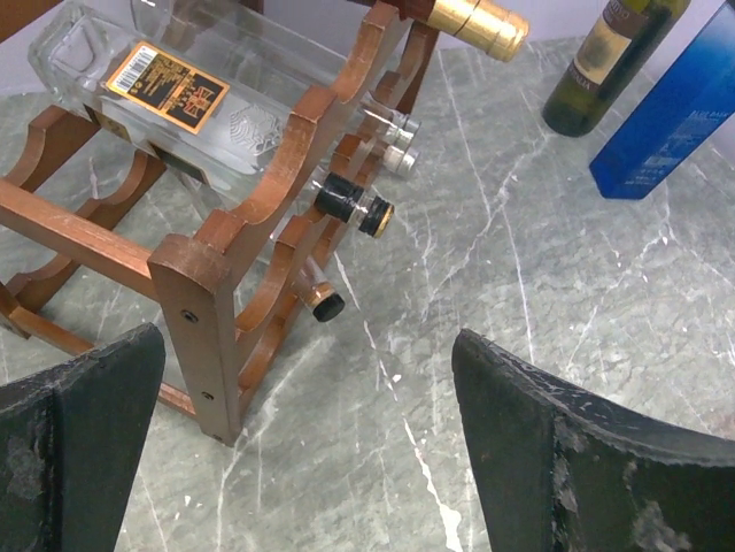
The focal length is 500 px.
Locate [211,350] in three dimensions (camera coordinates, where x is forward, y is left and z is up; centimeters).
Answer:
(22.8, 7.4, -3.5)

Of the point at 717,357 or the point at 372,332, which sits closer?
the point at 372,332

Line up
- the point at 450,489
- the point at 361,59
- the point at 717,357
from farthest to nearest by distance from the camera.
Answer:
the point at 717,357 → the point at 450,489 → the point at 361,59

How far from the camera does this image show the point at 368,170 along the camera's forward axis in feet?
1.749

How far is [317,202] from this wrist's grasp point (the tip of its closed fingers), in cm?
22.5

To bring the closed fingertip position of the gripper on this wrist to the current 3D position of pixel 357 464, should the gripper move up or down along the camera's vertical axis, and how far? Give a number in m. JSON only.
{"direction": "down", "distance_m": 0.139}

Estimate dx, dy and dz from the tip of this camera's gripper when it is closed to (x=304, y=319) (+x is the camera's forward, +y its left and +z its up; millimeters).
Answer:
(326, 42, -23)

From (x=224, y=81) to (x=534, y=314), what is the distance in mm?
377

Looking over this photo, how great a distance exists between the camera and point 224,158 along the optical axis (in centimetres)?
33.2

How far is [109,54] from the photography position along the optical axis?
0.334 meters

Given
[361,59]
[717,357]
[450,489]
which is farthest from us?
[717,357]

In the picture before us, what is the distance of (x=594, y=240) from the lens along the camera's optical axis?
1.979 ft

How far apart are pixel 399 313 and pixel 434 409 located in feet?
0.326

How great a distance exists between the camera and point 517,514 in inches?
3.99

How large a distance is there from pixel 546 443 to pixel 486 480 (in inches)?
1.50

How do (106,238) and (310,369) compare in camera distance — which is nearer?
(106,238)

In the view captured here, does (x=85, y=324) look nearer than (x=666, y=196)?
Yes

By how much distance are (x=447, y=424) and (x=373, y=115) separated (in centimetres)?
27.6

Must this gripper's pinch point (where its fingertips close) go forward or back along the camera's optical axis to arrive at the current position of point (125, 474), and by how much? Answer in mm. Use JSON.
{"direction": "back", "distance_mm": 31}

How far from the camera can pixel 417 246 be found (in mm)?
547

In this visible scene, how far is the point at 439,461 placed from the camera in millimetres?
431

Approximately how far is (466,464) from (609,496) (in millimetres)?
392

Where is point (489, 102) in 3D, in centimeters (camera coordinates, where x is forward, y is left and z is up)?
(70.2, -16.8, 23.9)

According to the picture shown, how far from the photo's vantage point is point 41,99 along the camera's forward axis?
0.548m

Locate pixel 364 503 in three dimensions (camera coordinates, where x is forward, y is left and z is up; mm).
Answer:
(401, 3, -184)

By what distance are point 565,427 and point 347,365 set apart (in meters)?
0.384

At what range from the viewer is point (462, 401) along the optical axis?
0.466ft
